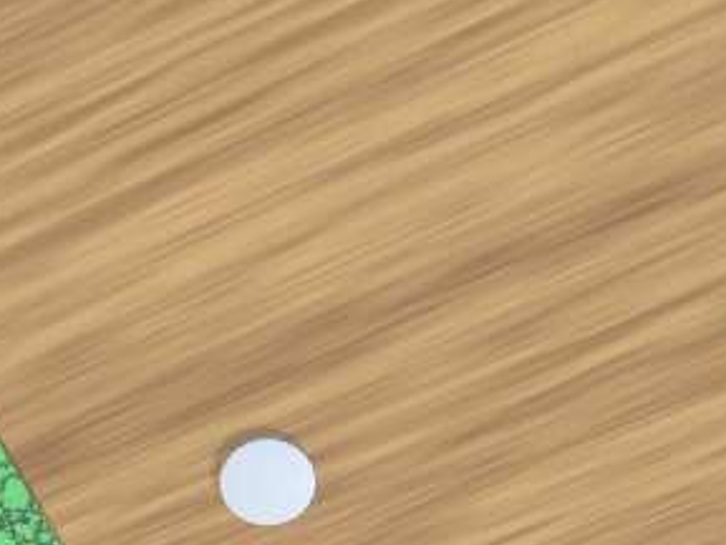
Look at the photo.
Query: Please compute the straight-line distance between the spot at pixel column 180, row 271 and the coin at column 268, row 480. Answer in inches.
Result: 1.9
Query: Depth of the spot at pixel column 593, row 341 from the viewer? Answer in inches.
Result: 9.1
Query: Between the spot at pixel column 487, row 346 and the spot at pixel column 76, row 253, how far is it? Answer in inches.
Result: 3.2
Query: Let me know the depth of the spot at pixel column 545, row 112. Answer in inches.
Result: 8.5
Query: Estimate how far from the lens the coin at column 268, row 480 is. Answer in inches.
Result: 9.1
